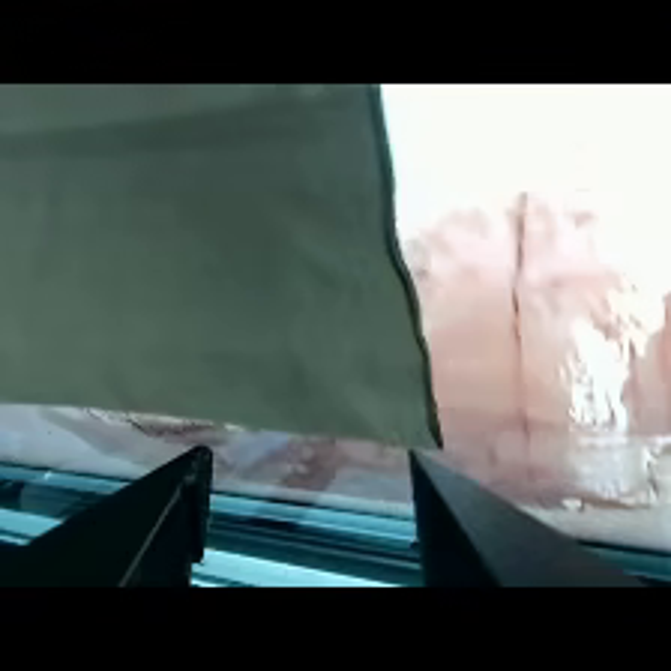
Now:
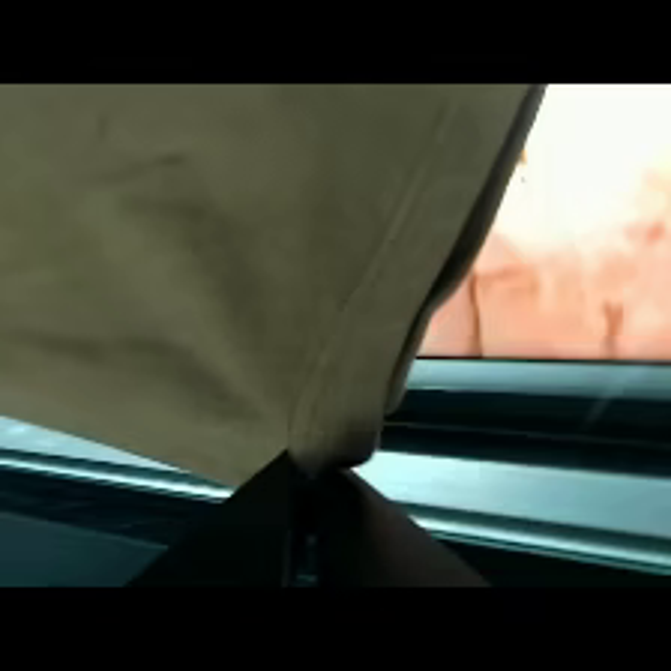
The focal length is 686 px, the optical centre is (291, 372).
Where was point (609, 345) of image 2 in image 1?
hidden
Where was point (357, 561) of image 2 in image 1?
on the gripper
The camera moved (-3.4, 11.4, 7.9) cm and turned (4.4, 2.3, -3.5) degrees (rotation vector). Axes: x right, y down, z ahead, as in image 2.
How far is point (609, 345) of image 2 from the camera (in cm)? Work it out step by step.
In image 1: hidden, so can't triangulate
Estimated depth ≈ 24.4 cm
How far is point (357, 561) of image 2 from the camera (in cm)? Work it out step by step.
In image 1: it moves with the camera, so can't triangulate
Estimated depth ≈ 10.8 cm
